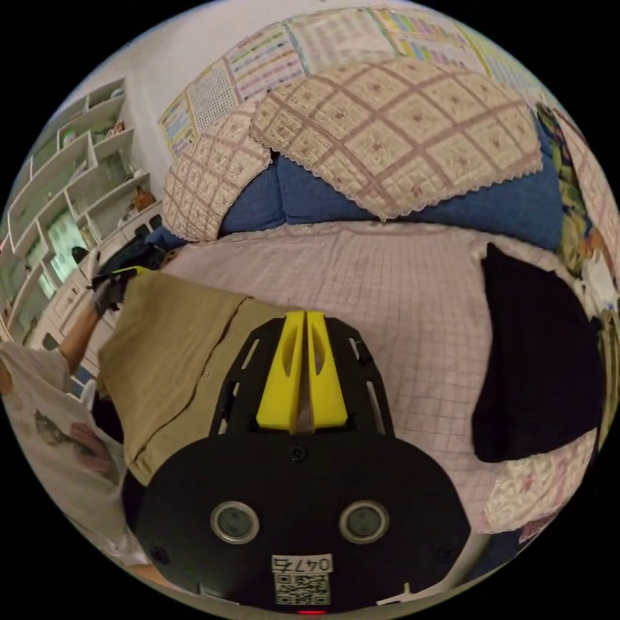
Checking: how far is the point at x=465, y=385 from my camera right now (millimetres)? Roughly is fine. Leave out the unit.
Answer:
178
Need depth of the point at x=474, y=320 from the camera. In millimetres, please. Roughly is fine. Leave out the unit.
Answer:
229
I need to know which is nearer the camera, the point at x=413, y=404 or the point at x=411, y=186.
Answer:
point at x=413, y=404
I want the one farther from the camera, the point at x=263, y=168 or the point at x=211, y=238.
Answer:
point at x=211, y=238
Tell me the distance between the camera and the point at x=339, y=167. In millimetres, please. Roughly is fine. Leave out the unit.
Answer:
438
